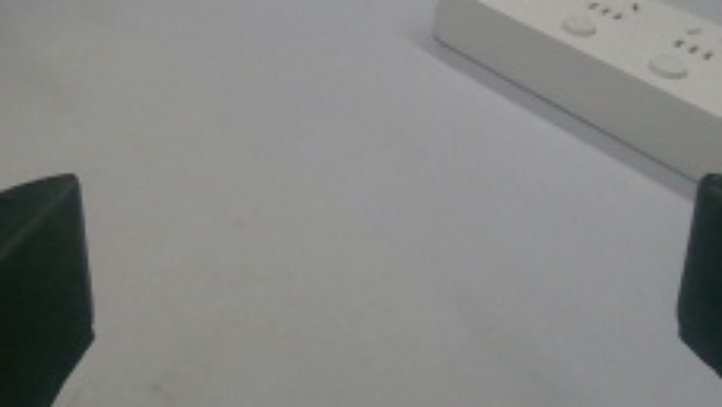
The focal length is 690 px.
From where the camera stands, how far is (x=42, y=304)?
75mm

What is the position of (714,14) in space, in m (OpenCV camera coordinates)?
(0.192, -0.104, 0.381)

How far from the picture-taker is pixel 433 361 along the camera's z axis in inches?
8.29

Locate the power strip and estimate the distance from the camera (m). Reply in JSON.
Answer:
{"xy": [669, 67], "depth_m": 0.276}

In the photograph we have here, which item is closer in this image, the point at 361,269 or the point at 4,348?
the point at 4,348

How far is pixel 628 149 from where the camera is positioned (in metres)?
0.291

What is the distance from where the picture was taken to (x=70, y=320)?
0.082 m

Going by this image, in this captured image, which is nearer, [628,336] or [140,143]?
[628,336]

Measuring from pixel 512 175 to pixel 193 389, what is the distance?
0.148 meters

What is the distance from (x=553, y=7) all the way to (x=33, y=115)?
9.19 inches

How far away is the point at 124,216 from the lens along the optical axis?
242 mm

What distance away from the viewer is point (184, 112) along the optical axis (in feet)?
0.949

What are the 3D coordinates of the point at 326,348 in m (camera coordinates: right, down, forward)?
(-0.011, 0.044, 0.210)

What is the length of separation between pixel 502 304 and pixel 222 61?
0.577 feet

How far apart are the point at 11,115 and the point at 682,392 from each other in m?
0.267

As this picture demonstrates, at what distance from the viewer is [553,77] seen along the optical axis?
0.301 meters

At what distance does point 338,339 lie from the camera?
0.699 feet

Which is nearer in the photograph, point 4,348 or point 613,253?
point 4,348
